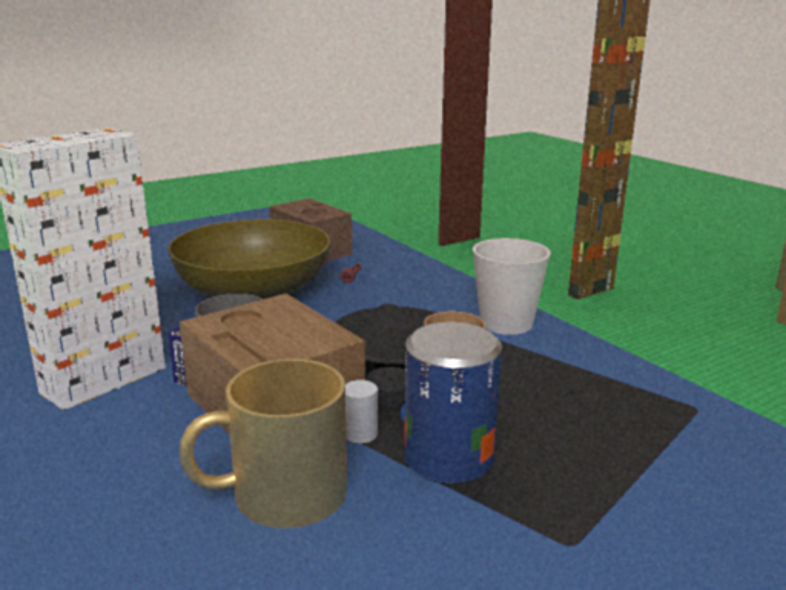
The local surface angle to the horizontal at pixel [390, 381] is 0 deg.
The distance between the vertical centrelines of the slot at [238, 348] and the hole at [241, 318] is 6.2 centimeters.
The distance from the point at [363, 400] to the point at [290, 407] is 6.3 centimeters.
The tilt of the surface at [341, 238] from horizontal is 90 deg.
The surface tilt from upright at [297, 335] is 90 deg.
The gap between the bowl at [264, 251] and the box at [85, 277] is 10.2 centimeters.
